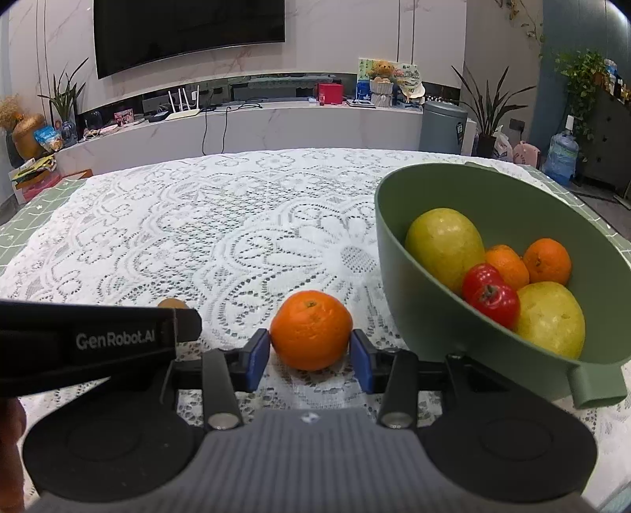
> Checking: how far is the surface at <264, 395> from my camera right now? Measure in meters. Leave out the unit.
0.15
> Depth of the surface at <420, 224> from the viewer? Measure in meters. Leave out the unit.
0.19
> The surface at <118, 154> — depth? Measure in meters. Leave out the unit.
1.43
